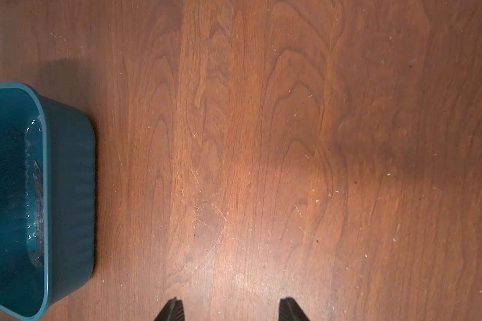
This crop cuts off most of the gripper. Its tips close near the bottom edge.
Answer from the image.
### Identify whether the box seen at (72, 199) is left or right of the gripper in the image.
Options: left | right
left

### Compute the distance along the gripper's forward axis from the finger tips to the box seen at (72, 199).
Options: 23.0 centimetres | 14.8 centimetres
14.8 centimetres

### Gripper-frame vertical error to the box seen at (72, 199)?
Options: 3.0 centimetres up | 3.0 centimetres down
3.0 centimetres down

